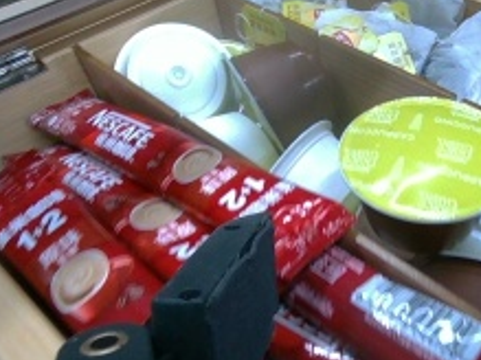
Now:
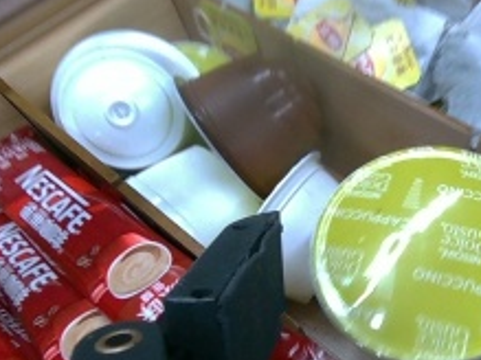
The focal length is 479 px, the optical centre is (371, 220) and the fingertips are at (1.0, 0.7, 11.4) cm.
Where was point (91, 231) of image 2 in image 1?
[155, 144]
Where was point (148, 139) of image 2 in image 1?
[197, 99]
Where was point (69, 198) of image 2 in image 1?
[134, 126]
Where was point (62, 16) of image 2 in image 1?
[134, 8]
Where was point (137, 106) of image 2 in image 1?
[191, 72]
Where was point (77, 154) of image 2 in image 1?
[144, 97]
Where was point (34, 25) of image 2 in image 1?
[111, 11]
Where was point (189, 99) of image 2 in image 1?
[238, 67]
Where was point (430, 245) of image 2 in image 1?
[429, 150]
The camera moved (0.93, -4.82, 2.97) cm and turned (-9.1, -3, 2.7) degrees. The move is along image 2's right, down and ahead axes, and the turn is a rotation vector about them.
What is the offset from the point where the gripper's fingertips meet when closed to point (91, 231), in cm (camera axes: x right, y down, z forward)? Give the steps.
In image 1: (155, 144)
Lens distortion: small
With the camera's turn undone = (155, 144) rotated by (9.1, 3, -2.7) degrees = (172, 76)
Parallax in y = 76 − 231 = -155 px
Pixels from centre = 76 − 220 = -144 px
Depth = (focal length × move down − pixels from centre × move ahead) / parallax = (479 × (-4.82) − (-144) × 2.97) / (-155) = (-2308.78 − (-427.68)) / (-155) = -1881.1 / (-155) = 12.1 cm
Right of the camera = (x − centre x) × depth / focal length = (91 − 371) × 12.1 / 479 = -7.1 cm
Down from the camera = (y − centre y) × depth / focal length = (231 − 220) × 12.1 / 479 = 0.3 cm
Offset = (right, down, depth) − fingertips = (-7.1, 0.3, 12.1) − (1.0, 0.7, 11.4) = (-8.1, -0.4, 0.7) cm
Is that point where the fingertips would close? no
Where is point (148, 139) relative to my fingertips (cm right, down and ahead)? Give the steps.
In image 1: (197, 99)
Lens distortion: small
With the camera's turn undone = (197, 99) rotated by (9.1, 3, -2.7) degrees = (209, 25)
Parallax in y = 25 − 139 = -114 px
Pixels from centre = 25 − 220 = -195 px
Depth = (focal length × move down − pixels from centre × move ahead) / parallax = (479 × (-4.82) − (-195) × 2.97) / (-114) = (-2308.78 − (-579.15)) / (-114) = -1729.63 / (-114) = 15.2 cm
Right of the camera = (x − centre x) × depth / focal length = (148 − 371) × 15.2 / 479 = -7.1 cm
Down from the camera = (y − centre y) × depth / focal length = (139 − 220) × 15.2 / 479 = -2.6 cm
Offset = (right, down, depth) − fingertips = (-7.1, -2.6, 15.2) − (1.0, 0.7, 11.4) = (-8.1, -3.3, 3.8) cm
Is that point where the fingertips would close? no
